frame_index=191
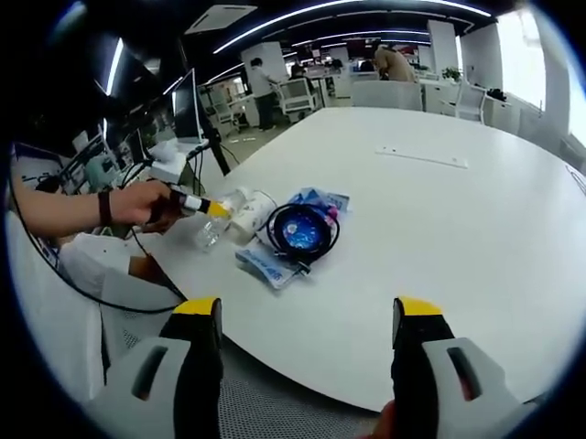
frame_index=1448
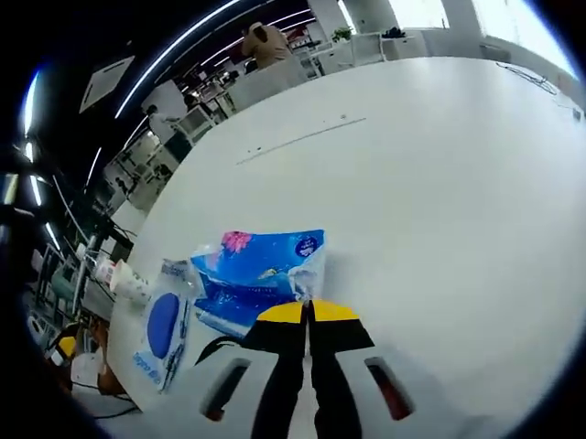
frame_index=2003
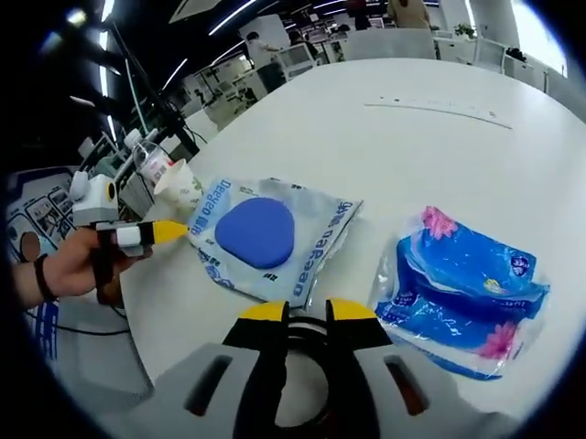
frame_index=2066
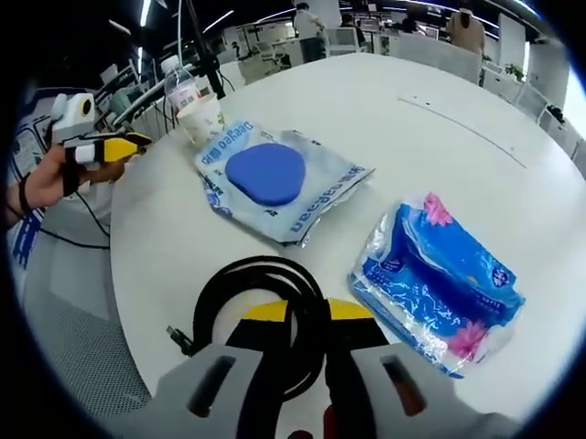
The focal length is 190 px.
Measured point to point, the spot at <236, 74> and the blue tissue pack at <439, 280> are 225.4 centimetres apart.
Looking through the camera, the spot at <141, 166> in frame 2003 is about 22.4 centimetres away.
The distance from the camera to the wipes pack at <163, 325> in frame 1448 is 21.0 centimetres.
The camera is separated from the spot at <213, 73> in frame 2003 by 366.9 centimetres.
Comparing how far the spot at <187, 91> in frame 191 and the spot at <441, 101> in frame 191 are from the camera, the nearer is the spot at <187, 91> in frame 191.
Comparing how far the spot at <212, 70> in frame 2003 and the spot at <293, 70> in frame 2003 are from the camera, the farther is the spot at <212, 70> in frame 2003.
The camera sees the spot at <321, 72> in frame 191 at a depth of 291.1 centimetres.
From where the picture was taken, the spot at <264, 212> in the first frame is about 35.7 centimetres away.
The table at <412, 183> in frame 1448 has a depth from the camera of 21.4 centimetres.
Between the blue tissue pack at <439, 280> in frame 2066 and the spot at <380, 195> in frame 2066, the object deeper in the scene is the spot at <380, 195> in frame 2066.
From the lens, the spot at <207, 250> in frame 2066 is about 16.7 centimetres away.
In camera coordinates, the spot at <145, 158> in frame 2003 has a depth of 22.5 centimetres.
